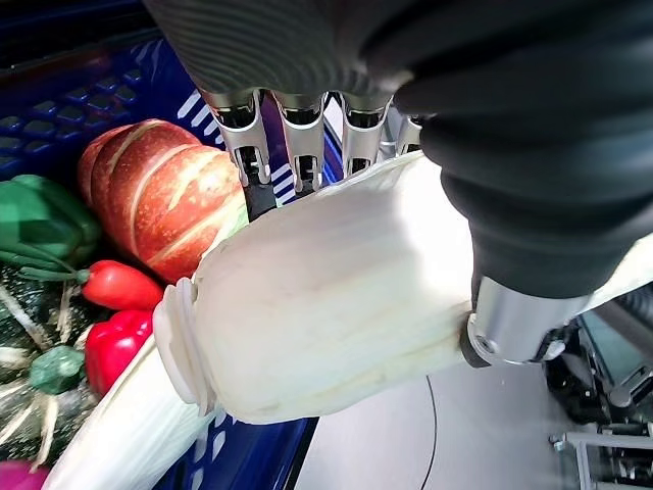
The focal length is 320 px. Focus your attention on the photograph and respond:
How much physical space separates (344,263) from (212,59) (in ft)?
0.220

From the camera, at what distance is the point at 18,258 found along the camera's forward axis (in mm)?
255

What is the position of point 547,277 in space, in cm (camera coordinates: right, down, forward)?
(4.4, 0.3, 6.5)

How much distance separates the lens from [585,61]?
0.124 ft

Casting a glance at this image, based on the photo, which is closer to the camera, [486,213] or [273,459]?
[486,213]

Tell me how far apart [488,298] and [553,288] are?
0.055 feet

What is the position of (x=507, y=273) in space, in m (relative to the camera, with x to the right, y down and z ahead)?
(0.038, 0.002, 0.070)

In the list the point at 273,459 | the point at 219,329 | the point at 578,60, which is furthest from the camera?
the point at 273,459

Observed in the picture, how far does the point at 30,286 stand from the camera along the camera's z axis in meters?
0.270

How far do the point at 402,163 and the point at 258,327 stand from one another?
80 millimetres

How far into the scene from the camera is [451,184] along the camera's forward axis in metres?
0.065

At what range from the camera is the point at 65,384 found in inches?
11.41

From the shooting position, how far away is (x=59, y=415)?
0.288 metres

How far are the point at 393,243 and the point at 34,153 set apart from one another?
1.010 ft

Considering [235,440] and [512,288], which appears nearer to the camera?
[512,288]

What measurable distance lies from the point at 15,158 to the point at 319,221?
0.278 metres

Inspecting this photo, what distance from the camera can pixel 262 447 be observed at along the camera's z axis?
0.247 m

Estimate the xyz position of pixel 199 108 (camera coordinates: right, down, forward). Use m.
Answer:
(-0.145, -0.171, 0.353)

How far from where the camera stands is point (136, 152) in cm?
28.2

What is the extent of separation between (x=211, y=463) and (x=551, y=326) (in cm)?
25.7

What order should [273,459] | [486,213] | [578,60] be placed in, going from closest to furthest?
[578,60] → [486,213] → [273,459]

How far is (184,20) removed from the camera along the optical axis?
0.062m

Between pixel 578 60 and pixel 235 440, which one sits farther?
pixel 235 440
